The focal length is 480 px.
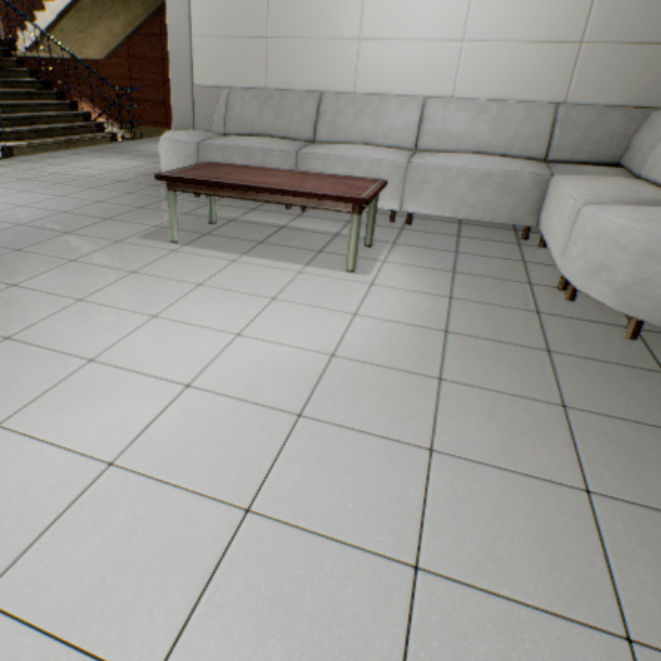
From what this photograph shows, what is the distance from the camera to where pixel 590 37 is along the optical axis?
4353 millimetres

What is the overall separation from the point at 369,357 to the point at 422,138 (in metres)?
3.25

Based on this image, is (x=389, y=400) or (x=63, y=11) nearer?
(x=389, y=400)

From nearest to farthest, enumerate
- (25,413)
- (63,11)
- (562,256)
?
(25,413)
(562,256)
(63,11)

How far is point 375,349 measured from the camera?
7.87ft

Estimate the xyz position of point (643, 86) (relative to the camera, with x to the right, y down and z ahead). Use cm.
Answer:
(273, -216, 443)

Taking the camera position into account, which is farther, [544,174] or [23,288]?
[544,174]

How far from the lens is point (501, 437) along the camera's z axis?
1.89m

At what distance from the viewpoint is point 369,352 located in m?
2.37

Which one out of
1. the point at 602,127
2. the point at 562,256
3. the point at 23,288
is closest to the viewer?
the point at 23,288

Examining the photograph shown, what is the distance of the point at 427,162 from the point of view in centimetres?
430

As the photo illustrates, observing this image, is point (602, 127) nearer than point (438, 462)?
No

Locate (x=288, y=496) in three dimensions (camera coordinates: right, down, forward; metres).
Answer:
(-0.14, 0.52, 1.51)

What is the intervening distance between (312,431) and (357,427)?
0.58ft

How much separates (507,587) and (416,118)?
442cm

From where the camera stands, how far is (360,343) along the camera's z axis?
96.1 inches

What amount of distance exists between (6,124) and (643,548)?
9.13 metres

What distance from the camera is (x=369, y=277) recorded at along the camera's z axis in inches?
130

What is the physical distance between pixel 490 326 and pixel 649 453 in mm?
1023

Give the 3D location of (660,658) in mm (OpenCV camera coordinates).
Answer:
(757, 760, 1228)

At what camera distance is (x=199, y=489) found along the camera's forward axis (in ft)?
4.90

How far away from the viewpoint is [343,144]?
4.75 meters

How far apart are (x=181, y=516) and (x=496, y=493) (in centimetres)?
100
